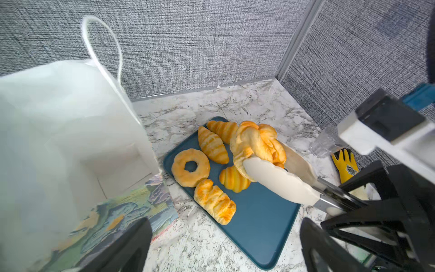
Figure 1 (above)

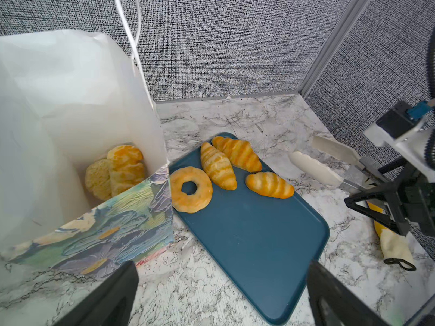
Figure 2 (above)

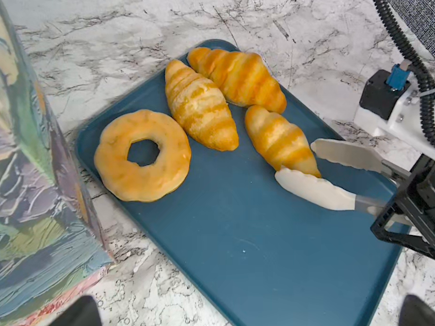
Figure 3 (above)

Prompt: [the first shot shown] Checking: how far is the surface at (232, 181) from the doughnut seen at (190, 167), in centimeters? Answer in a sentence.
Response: Measured point to point, the surface at (232, 181) and the doughnut seen at (190, 167) are 12.6 centimeters apart.

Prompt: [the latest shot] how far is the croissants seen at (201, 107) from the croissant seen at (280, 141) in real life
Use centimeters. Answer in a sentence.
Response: A string stretched from the croissant seen at (280, 141) to the croissants seen at (201, 107) would measure 10.4 centimeters.

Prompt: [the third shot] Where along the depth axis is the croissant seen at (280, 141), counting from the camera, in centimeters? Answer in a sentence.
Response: Seen from the camera, the croissant seen at (280, 141) lies at a depth of 38.3 centimeters.

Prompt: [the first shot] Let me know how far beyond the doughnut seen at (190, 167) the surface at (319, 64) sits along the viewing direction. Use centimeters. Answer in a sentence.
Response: The depth of the surface at (319, 64) exceeds that of the doughnut seen at (190, 167) by 22.6 centimeters.

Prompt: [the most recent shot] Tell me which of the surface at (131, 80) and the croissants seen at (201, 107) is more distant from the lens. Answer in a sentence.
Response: Depth comparison of the surface at (131, 80) and the croissants seen at (201, 107): the farther is the surface at (131, 80).

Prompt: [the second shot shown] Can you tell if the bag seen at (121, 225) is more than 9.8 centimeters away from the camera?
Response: yes

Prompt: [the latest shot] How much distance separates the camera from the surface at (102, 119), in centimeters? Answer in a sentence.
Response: The surface at (102, 119) lies at roughly 40.1 centimeters from the camera.

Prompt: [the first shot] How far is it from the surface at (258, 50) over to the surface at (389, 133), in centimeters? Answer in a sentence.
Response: The surface at (258, 50) and the surface at (389, 133) are 66.5 centimeters apart.

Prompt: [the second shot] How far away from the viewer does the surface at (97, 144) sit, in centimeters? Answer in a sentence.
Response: By my estimate, the surface at (97, 144) is 34.6 centimeters from the camera.

